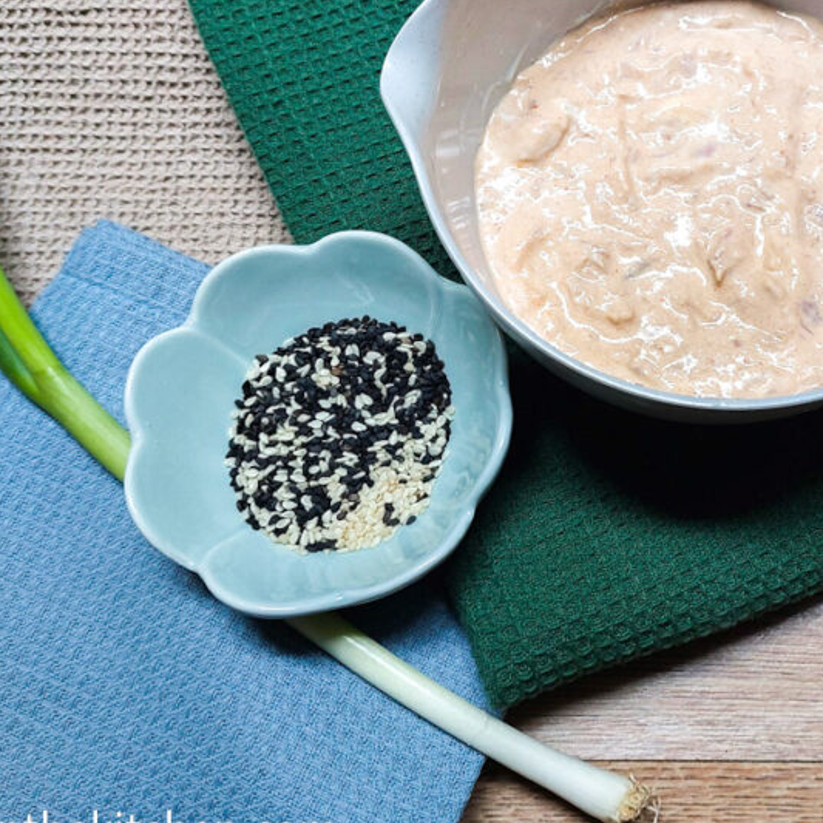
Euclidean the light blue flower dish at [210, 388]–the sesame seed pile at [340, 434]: 40 millimeters
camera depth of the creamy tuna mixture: 432 millimeters
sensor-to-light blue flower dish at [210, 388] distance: 437 millimeters
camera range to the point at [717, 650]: 445 millimeters
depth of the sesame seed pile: 434 millimeters
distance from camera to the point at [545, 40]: 454 millimeters
